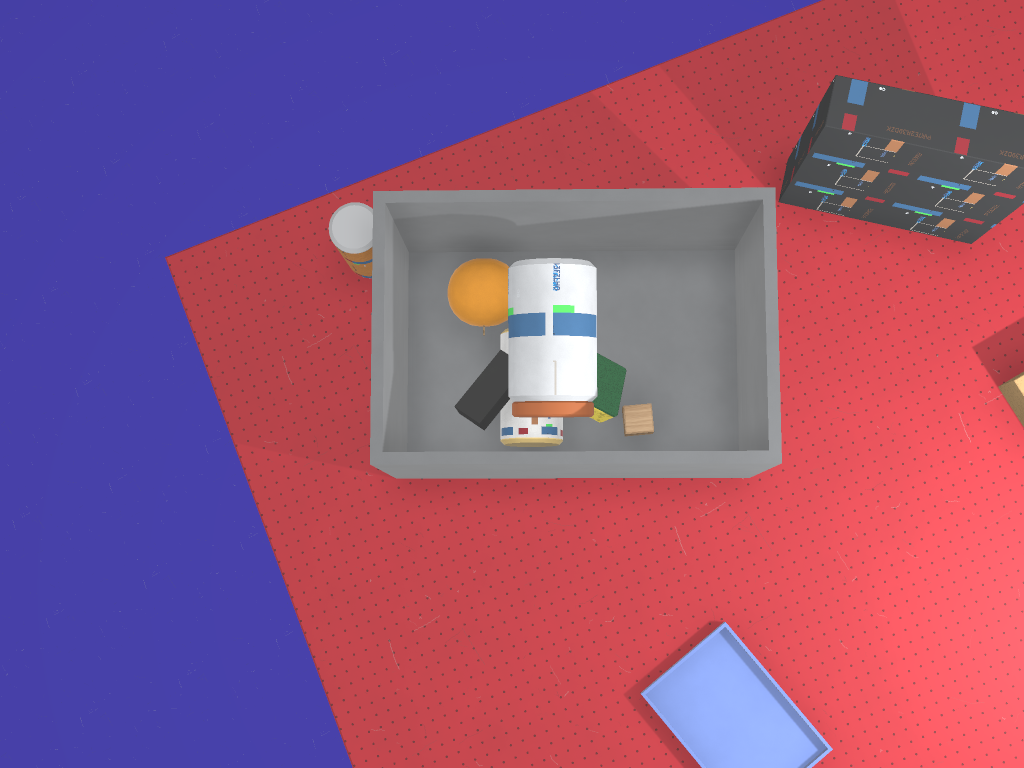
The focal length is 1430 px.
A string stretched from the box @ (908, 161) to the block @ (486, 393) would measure 0.47 m.
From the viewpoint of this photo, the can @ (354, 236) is 1.44 m away.
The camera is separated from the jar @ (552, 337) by 1.35 m.
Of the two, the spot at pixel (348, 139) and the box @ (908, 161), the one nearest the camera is the box @ (908, 161).
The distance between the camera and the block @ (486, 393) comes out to 1.46 m.
